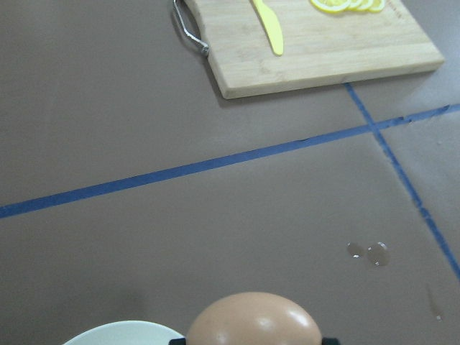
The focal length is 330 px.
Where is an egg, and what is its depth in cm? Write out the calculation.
Position in the image: (246, 318)
Edge pixels: (196, 318), (312, 318)
Size in the image = 312 − 196 = 116 px
Physical size ≈ 5.4 cm
Distance from the camera = focal length × physical size ÷ size in the image = 330 × 5.4 ÷ 116 = 15.4 cm
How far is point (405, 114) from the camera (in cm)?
41.6
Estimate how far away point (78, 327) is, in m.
0.24
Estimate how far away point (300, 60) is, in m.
0.39
